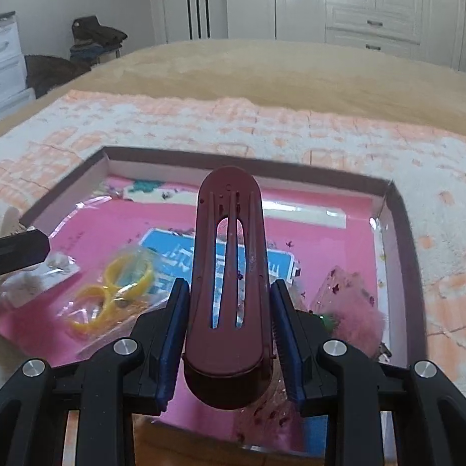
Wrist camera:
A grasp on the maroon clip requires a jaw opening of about 2.9 cm.
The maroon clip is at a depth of 8.2 cm.
